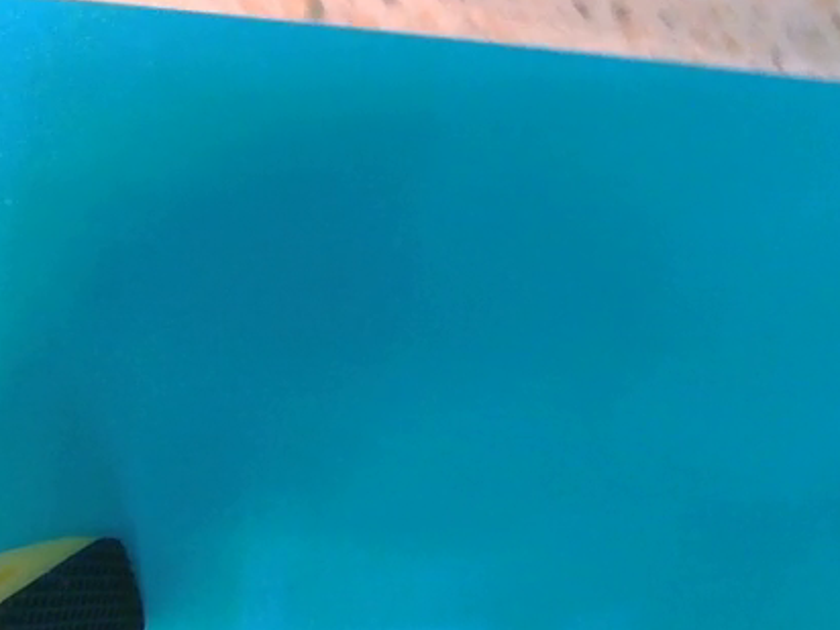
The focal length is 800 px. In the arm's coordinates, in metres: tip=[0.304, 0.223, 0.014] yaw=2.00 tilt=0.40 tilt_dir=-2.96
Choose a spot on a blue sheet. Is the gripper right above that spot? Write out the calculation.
Blue sheet: at (484, 353)
Where the gripper would land: (493, 557)
Error right in the image: about -0.001 m
Error up in the image: about 0.025 m
Image right, in the arm's axes = (cos(yaw), sin(yaw)) = (cos(2.00), sin(2.00)) = (-0.416, 0.909)
Image up, in the arm's axes = (-sin(yaw), cos(yaw)) = (-0.909, -0.416)
Move = error right * image right + error up * image up = -0.001 * (-0.416, 0.909) + 0.025 * (-0.909, -0.416) = (-0.022, -0.011) m
New position = tip + move = (0.304, 0.223) + (-0.022, -0.011) = (0.282, 0.212) m
Length of the move = sqrt((-0.022)^2 + (-0.011)^2) = 0.025 m
Lined up (within 0.02 m)? 0.025 >= 0.02, so no
